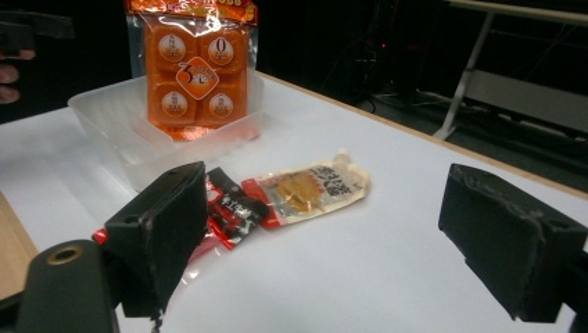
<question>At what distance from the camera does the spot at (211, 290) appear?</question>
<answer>28.1 cm</answer>
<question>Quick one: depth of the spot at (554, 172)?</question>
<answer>152.7 cm</answer>
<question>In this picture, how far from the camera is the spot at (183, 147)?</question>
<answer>38.0 cm</answer>
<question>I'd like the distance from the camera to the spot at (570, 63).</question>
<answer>143.7 cm</answer>
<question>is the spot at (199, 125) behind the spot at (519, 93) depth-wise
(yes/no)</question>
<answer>No</answer>
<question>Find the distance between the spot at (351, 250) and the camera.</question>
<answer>32.3 cm</answer>
